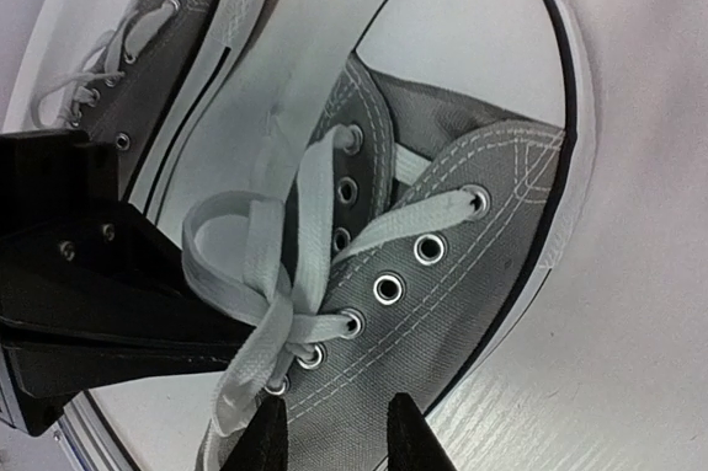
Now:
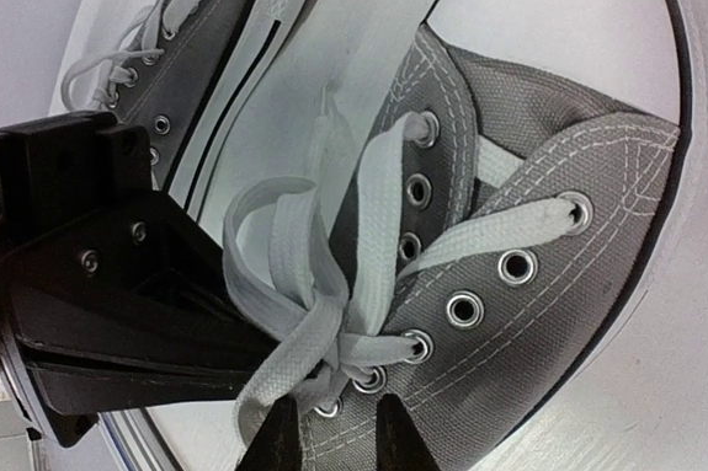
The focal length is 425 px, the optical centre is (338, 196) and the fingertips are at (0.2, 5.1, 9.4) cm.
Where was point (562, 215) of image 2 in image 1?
[464, 204]
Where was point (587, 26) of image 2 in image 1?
[485, 52]
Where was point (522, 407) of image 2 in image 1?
[447, 372]
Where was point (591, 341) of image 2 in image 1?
[501, 310]
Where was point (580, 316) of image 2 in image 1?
[486, 288]
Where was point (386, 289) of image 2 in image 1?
[322, 274]
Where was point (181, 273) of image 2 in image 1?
[143, 272]
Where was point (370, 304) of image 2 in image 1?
[309, 287]
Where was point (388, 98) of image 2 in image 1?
[322, 115]
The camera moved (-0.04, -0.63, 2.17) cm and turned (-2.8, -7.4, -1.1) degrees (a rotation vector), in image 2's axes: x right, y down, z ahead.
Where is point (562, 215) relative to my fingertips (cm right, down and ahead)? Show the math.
In image 1: (464, 204)
Lens distortion: too large to triangulate
Depth ≈ 7.8 cm
Right of the camera ≈ 4.5 cm
Down from the camera ≈ 0.4 cm
From the fingertips = (right, down, depth) - fingertips = (4.5, 0.4, 7.8) - (0.2, 5.1, 9.4) = (4.3, -4.7, -1.6) cm
Would closing now pinch that exact spot? no
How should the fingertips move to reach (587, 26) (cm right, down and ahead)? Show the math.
In image 1: (485, 52)
Lens distortion: too large to triangulate
Depth ≈ 7.6 cm
Right of the camera ≈ 5.4 cm
Down from the camera ≈ -3.7 cm
From the fingertips = (right, down, depth) - fingertips = (5.4, -3.7, 7.6) - (0.2, 5.1, 9.4) = (5.2, -8.8, -1.8) cm
Would closing now pinch that exact spot? no
